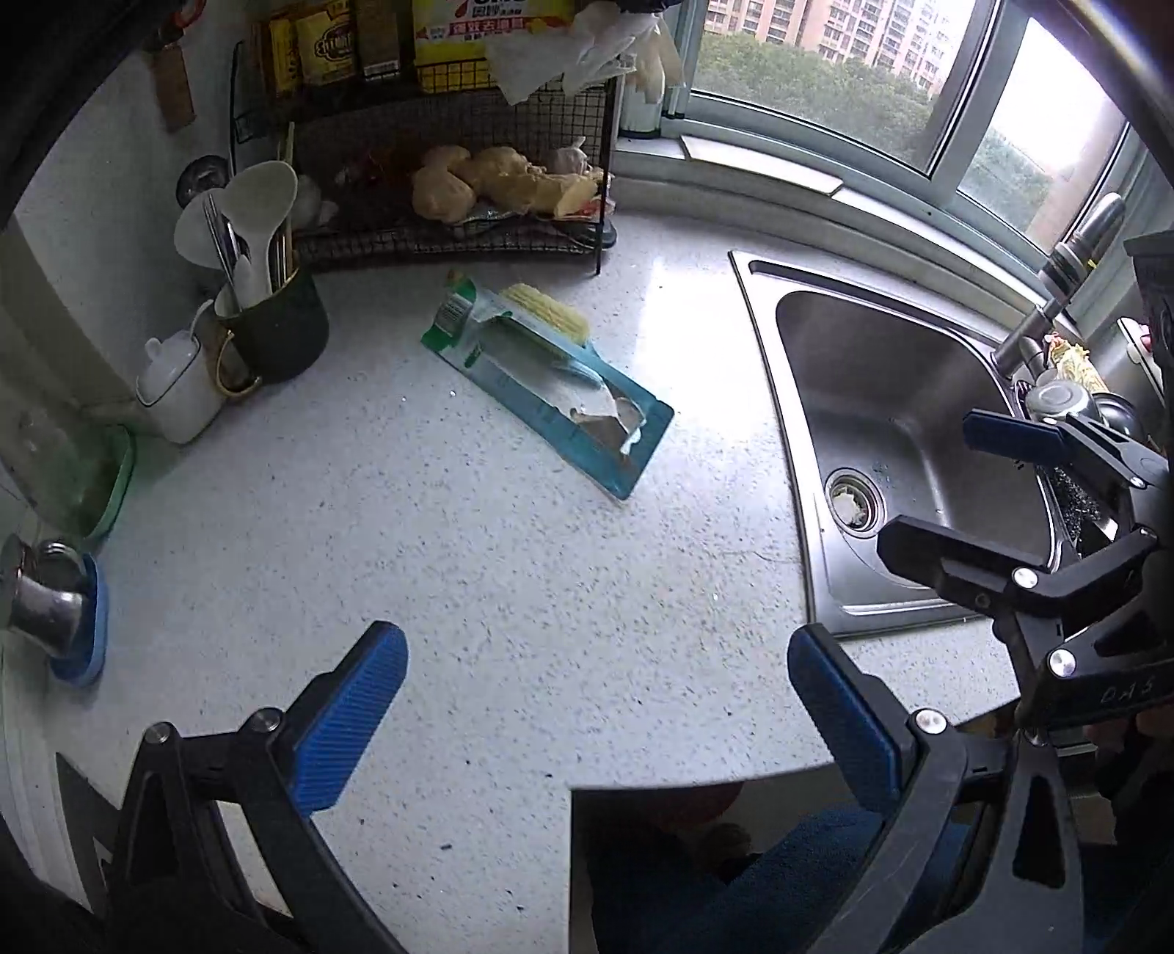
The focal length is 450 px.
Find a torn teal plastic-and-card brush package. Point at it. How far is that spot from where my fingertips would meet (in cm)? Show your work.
Where the fingertips would meet: at (593, 610), depth: about 13.1 cm
Torn teal plastic-and-card brush package: at (605, 425), depth: about 28.6 cm
Forward = object depth - fingertip depth = 28.6 - 13.1 = 15.5 cm
Right of the fingertips: about 0.7 cm
Down from the fingertips: about -7.8 cm
Straight-line distance = sqrt(forward^2 + right^2 + down^2) = sqrt(15.5^2 + 0.7^2 + (-7.8)^2) = 17.4 cm
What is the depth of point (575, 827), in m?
0.207
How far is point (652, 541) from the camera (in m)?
0.277
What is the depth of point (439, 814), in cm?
19.3
